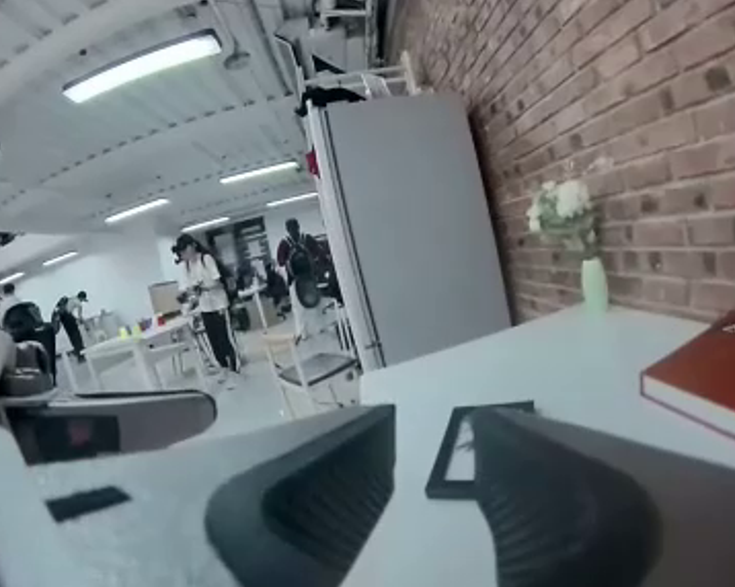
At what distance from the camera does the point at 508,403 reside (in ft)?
1.26

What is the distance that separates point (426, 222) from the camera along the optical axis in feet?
3.21

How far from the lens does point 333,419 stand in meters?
0.10

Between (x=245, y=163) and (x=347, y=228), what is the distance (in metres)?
3.50

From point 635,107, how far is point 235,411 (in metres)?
2.96

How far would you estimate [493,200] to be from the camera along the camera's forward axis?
1.06m

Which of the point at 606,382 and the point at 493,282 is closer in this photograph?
the point at 606,382

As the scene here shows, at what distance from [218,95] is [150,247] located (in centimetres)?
228.7

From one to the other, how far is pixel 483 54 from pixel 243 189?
3622 millimetres

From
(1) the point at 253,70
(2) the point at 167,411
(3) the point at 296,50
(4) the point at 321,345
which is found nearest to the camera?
(2) the point at 167,411

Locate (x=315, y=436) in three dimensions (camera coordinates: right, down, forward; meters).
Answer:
(-0.015, 0.040, 0.085)

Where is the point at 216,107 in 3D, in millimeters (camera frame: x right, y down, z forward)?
(-1695, -1918, 2916)

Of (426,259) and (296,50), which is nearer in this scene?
(426,259)

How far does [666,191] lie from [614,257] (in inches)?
8.15

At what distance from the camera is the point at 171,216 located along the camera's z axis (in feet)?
12.57

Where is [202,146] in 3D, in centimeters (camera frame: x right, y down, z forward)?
(-207.7, -171.5, 343.0)

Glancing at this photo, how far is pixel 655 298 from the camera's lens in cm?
45.2

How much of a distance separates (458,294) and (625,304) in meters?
0.54

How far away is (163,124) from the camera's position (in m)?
2.94

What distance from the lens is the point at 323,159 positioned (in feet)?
3.08

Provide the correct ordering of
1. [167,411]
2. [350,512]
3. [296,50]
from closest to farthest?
[350,512] < [167,411] < [296,50]

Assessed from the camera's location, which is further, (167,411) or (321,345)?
(321,345)

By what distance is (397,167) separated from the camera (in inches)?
37.44
